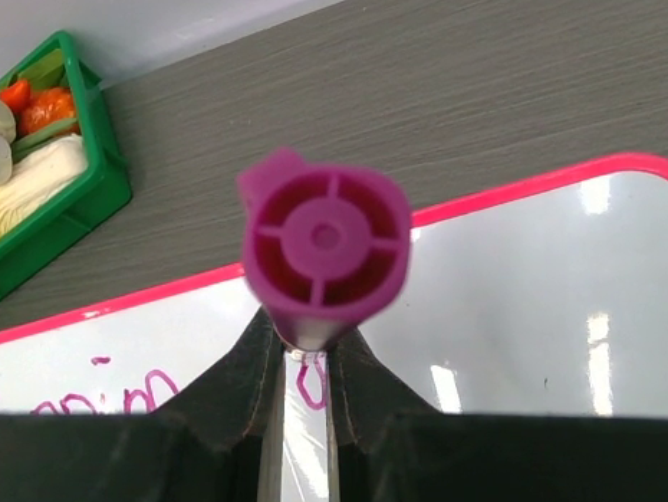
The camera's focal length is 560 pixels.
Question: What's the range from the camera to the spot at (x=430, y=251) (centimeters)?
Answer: about 19.9 centimetres

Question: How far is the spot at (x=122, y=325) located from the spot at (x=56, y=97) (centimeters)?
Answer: about 40.8 centimetres

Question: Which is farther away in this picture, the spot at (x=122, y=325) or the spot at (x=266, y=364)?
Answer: the spot at (x=122, y=325)

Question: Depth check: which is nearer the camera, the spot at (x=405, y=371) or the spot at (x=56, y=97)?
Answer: the spot at (x=405, y=371)

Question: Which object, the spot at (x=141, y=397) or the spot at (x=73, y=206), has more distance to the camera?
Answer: the spot at (x=73, y=206)

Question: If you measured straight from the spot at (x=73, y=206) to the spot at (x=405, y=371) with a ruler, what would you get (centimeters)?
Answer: about 40.6 centimetres

